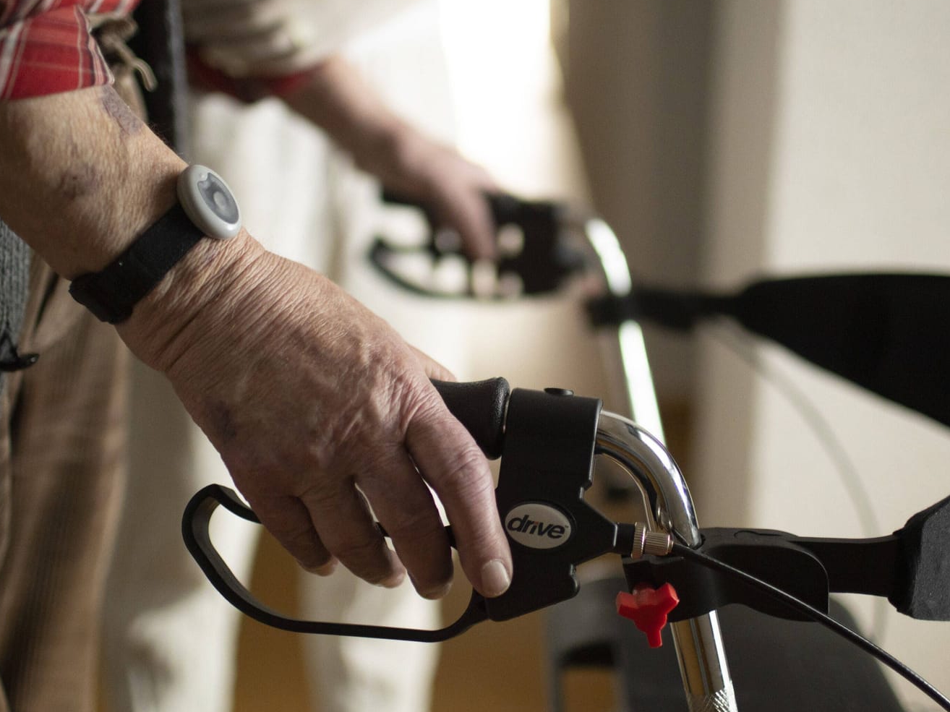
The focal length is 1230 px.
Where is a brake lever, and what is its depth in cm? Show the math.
Position in the image: (519, 499)
Opposite edges: (215, 587), (590, 478)
Apparent size = sqrt((590 - 215)^2 + (587 - 478)^2) = 391 px
Physical size ≈ 16.2 cm
Depth = focal length * physical size / apparent size = 1230 * 16.2 / 391 = 51.0 cm
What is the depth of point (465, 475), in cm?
50.8
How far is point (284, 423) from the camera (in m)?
0.52
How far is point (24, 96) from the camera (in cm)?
50.8
